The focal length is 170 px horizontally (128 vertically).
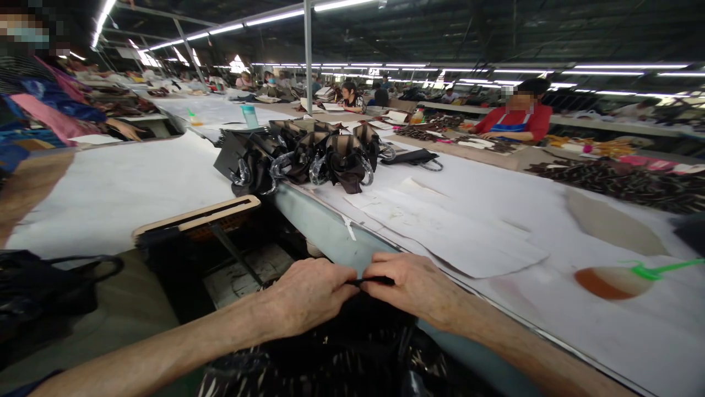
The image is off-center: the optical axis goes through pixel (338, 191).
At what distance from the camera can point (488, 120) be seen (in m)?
1.50

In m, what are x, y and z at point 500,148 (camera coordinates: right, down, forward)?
(1.137, -0.402, 1.201)

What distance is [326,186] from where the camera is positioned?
1.934 ft

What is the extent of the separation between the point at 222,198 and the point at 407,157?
2.502 feet

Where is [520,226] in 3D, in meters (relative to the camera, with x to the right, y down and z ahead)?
(0.533, 0.136, 0.500)

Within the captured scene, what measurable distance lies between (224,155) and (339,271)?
0.65 m

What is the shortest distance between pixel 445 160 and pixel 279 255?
1179 millimetres

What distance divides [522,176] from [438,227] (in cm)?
71.7

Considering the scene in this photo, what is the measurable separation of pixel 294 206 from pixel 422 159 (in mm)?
653

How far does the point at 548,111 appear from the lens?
1.25m

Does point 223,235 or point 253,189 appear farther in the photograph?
point 253,189

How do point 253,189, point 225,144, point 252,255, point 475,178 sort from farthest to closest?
point 252,255 → point 475,178 → point 225,144 → point 253,189

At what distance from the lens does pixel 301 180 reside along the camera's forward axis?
0.56 m

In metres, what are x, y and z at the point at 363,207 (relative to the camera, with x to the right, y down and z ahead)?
(0.072, 0.064, 0.505)

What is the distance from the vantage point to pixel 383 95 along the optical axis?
15.111 ft

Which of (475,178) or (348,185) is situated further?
(475,178)

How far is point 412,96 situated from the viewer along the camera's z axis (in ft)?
14.45

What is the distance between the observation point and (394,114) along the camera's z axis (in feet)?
6.67

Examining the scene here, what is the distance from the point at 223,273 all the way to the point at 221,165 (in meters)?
0.80

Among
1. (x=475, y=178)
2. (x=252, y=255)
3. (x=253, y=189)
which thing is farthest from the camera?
(x=252, y=255)

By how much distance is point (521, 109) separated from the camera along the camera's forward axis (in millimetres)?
1304

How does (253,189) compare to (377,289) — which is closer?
(377,289)

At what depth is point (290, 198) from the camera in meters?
0.57
